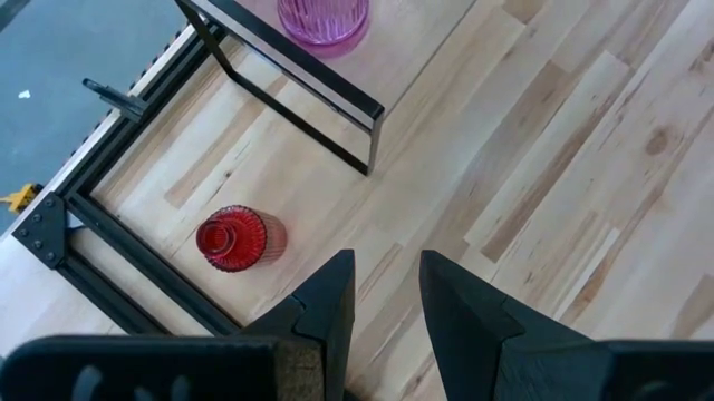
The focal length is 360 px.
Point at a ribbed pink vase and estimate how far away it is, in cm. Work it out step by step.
Location: (320, 21)
Endpoints: (282, 22), (363, 22)
Apparent size = 363 − 282 = 81 px
Real size ≈ 5.5 cm
Distance from the camera = focal length × real size / apparent size = 360 × 5.5 / 81 = 24.4 cm
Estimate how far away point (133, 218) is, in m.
0.40
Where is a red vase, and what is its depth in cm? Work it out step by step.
Location: (241, 235)
Endpoints: (241, 206), (241, 270)
Apparent size = 270 − 206 = 64 px
Real size ≈ 5.4 cm
Distance from the camera = focal length × real size / apparent size = 360 × 5.4 / 64 = 30.4 cm
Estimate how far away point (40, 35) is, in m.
1.33
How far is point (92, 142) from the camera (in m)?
0.41
